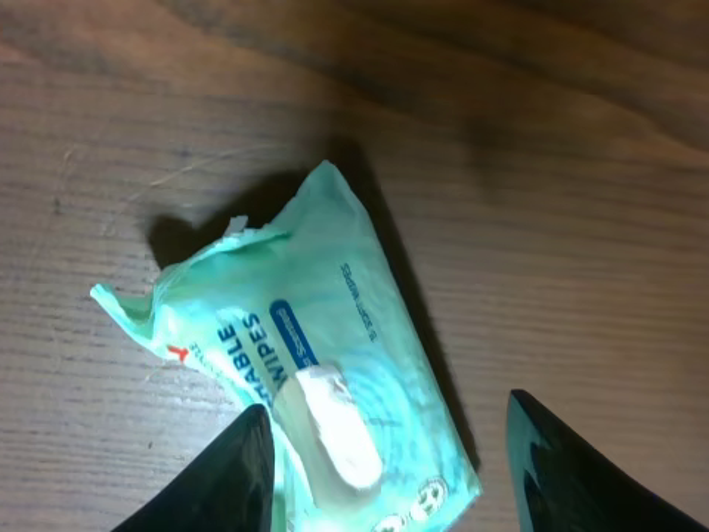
**Is the surface at (536,418) farther from the camera than the surface at (372,87)? True or false?**
false

**Is the surface at (705,340) farther from the camera than the surface at (604,67)? True or false?**
true

**Distance of the surface at (40,39) from the lens?**
123 mm

**Depth of the surface at (222,200) from the viewer?**
136 mm

**the camera and the surface at (389,42) less than 60 mm apart? True or false?**
false

**Please determine how far apart the surface at (604,67) and the surface at (536,418) are.**
104 mm

